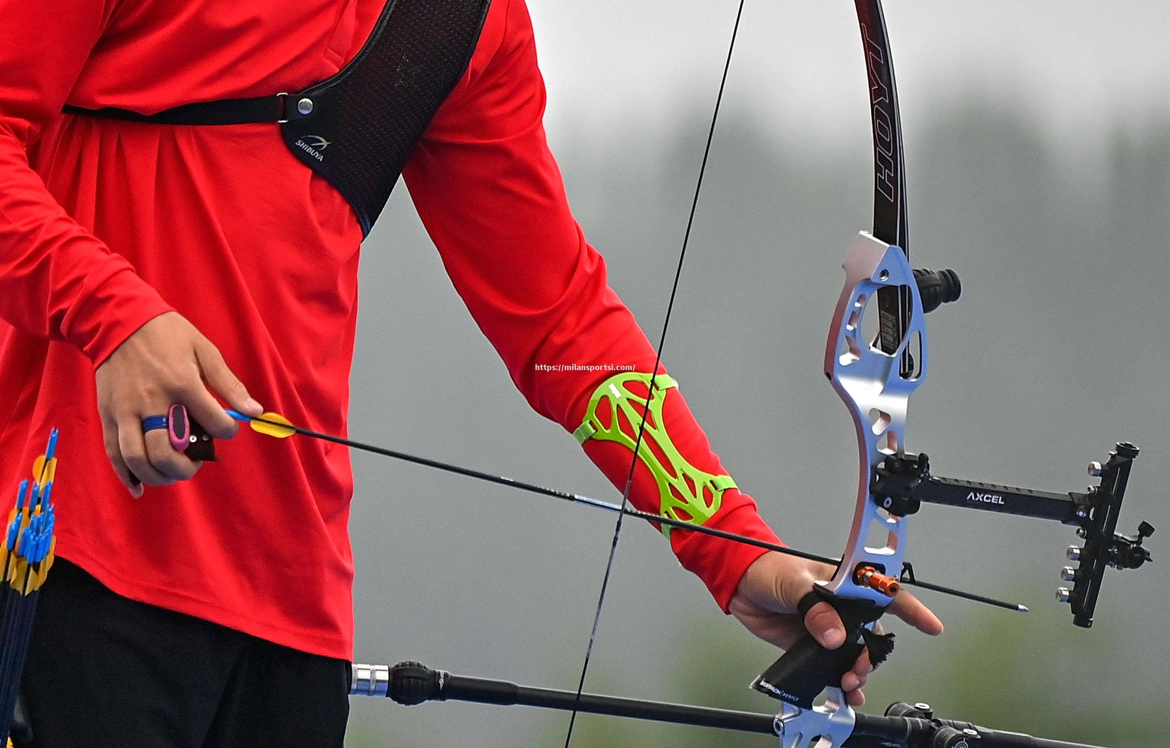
Question: Can you estimate how far the green arm guard at (654, 446) is from the arrow on string at (284, 433)?
Answer: 48 centimetres.

Question: Given 400 centimetres, is the bow grip nearer the camera than that?
Answer: Yes.

Question: How far does the arrow on string lie from the point of view of this shot?
Answer: 152 centimetres.

Question: Depth to the green arm guard at (654, 446), please.
Answer: 189 centimetres.

